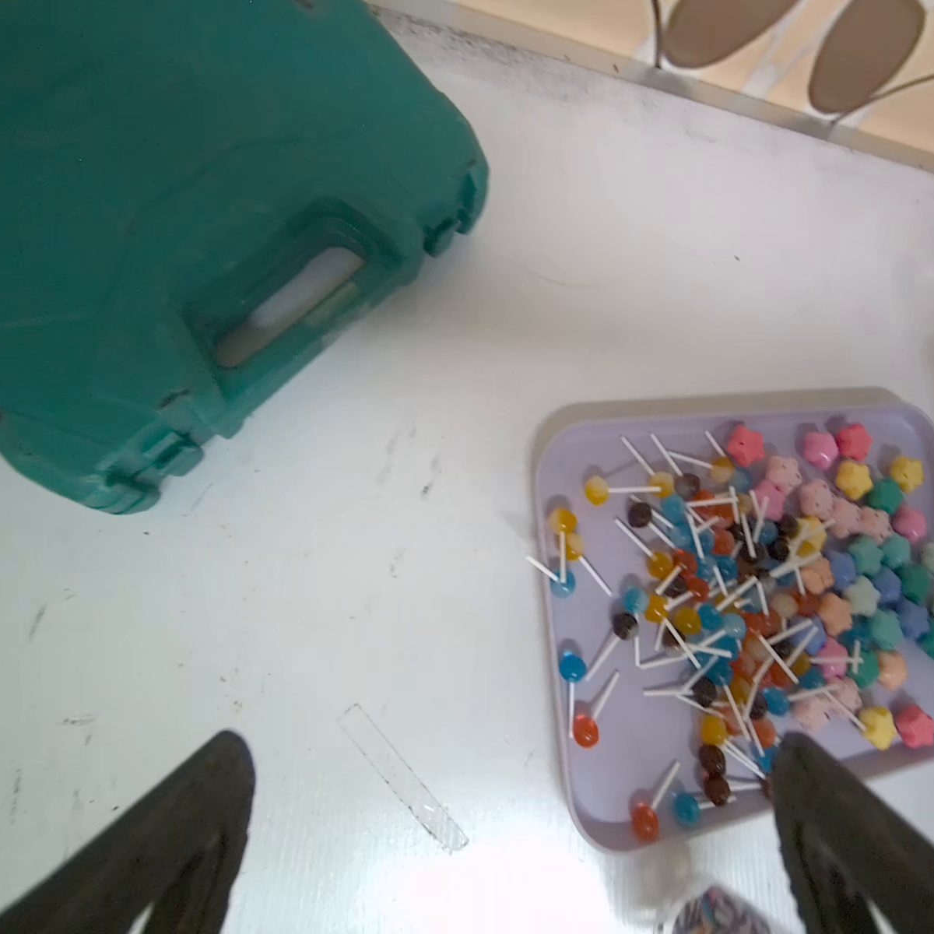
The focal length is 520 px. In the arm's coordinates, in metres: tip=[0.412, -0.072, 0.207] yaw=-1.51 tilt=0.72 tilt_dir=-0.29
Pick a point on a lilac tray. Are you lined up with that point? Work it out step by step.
Lilac tray: pixel (648, 728)
Spot straight below the gripper: (411, 641)
Offset right in the picture ≈ 0.136 m
Offset up in the picture ≈ -0.048 m
Picture right, in the arm's axes = (cos(yaw), sin(yaw)) = (cos(-1.51), sin(-1.51)) = (0.061, -0.998)
Picture up, in the arm's axes = (-sin(yaw), cos(yaw)) = (0.998, 0.061)
Move = offset right × picture right + offset up × picture up = 0.136 × (0.061, -0.998) + (-0.048) × (0.998, 0.061) = (-0.040, -0.139) m
New position = tip + move = (0.412, -0.072) + (-0.040, -0.139) = (0.372, -0.211) m
Length of the move = √((-0.040)² + (-0.139)²) = 0.145 m
Lined up (within 0.02 m)? 0.145 ≥ 0.02, so no
